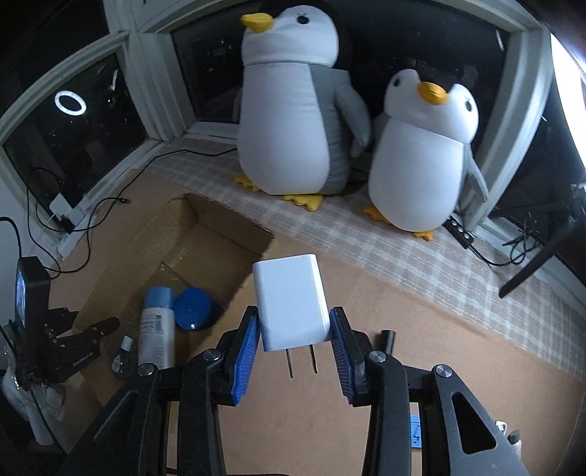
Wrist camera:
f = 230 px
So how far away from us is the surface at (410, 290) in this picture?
24.1 cm
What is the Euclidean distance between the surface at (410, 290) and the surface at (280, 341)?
20.1 cm
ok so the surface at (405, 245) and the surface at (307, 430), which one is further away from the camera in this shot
The surface at (405, 245)
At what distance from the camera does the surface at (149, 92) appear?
37.2 cm
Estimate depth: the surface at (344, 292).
24.6 cm
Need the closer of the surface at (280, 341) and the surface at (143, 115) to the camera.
The surface at (280, 341)
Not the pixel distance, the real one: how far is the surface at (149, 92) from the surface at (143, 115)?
7.5 cm
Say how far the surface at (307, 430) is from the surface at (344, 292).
15.6 cm
